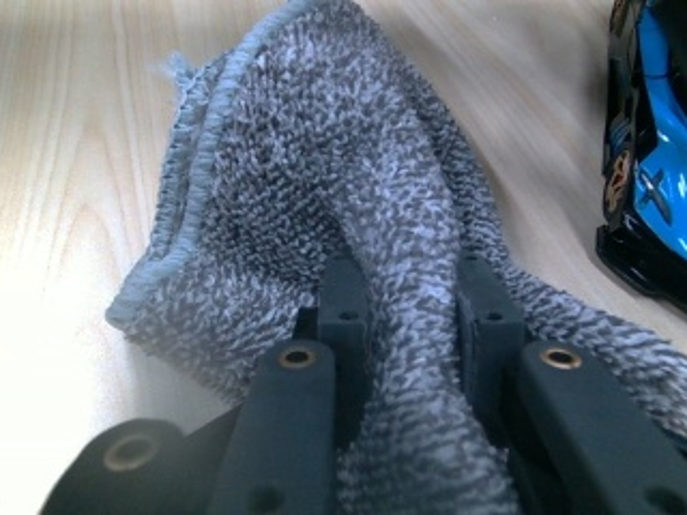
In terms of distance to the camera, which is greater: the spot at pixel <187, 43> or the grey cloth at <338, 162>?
the spot at pixel <187, 43>

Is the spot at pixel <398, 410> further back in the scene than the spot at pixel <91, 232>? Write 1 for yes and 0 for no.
0

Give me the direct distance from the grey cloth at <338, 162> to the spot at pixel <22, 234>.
4.8 in

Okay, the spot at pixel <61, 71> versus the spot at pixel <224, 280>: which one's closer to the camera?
the spot at pixel <224, 280>

